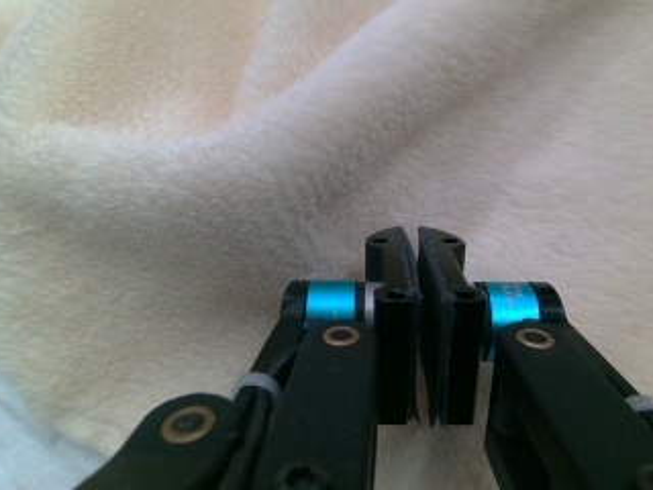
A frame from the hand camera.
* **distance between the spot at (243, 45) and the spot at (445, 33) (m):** 0.08
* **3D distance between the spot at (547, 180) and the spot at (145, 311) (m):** 0.12
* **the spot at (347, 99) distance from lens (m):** 0.12
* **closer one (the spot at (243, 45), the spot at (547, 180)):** spot at (547, 180)
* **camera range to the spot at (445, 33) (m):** 0.13
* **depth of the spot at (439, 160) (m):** 0.12
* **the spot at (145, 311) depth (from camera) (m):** 0.11
